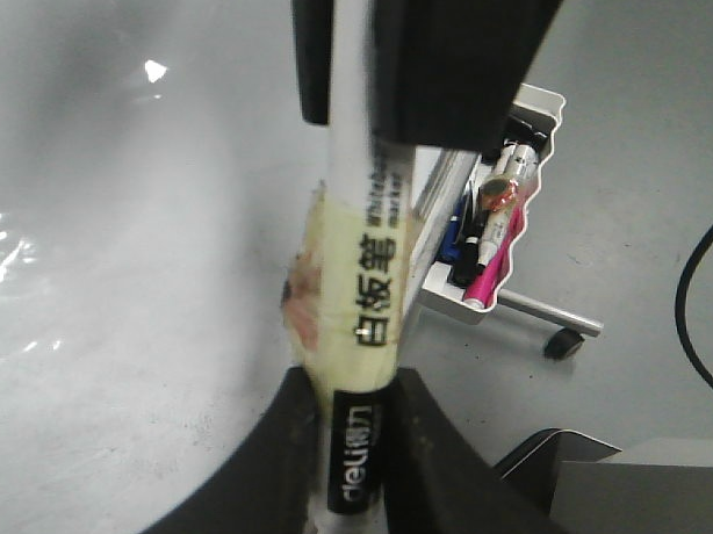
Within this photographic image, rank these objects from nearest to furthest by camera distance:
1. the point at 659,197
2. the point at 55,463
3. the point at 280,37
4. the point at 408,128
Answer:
the point at 408,128 → the point at 55,463 → the point at 280,37 → the point at 659,197

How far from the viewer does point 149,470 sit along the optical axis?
16.0cm

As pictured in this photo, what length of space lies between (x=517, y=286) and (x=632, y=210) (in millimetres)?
310

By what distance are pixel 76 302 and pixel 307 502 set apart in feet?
0.323

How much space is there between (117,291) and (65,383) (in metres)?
0.027

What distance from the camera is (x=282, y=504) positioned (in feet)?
0.228

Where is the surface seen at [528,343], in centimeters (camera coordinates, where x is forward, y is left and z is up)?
(106.4, -31.7, -13.9)

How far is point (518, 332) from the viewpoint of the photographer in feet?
3.523

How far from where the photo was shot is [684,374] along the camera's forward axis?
3.391 feet

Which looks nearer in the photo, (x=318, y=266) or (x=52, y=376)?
(x=318, y=266)

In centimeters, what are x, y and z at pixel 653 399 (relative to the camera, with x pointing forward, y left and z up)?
(101.3, -51.4, -23.0)

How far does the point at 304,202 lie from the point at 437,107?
0.113 metres

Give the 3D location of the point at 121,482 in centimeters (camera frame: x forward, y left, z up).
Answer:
(15.5, 6.2, -5.7)

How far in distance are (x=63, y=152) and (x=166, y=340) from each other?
6.2 cm

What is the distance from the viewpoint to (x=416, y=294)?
9.63 inches

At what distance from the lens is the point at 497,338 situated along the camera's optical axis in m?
1.069

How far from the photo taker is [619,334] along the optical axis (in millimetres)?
1063

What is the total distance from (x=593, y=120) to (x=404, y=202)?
1.362 m

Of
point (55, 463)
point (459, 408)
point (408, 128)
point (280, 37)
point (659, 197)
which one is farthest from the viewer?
point (659, 197)

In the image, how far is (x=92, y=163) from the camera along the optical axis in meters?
0.169

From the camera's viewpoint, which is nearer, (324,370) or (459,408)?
(324,370)

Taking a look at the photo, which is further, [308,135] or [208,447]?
[308,135]

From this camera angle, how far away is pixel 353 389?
0.326 ft
